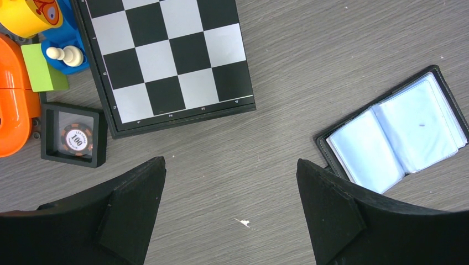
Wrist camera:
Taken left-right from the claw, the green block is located 0.20 m left.
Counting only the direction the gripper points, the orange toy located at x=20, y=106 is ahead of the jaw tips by 0.11 m.
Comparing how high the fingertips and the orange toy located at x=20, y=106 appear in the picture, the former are lower.
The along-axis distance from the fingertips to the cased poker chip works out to 0.10 m.
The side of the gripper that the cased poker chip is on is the left.
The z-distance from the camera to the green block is 0.26 m.
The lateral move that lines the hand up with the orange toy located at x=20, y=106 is 0.24 m left.
